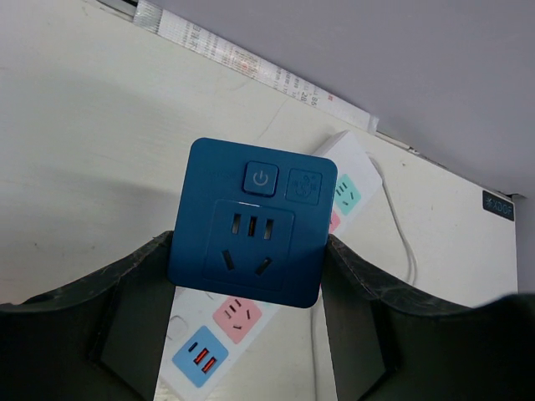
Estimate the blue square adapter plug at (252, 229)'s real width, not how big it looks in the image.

5.8 cm

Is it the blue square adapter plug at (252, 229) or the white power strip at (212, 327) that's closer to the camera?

The blue square adapter plug

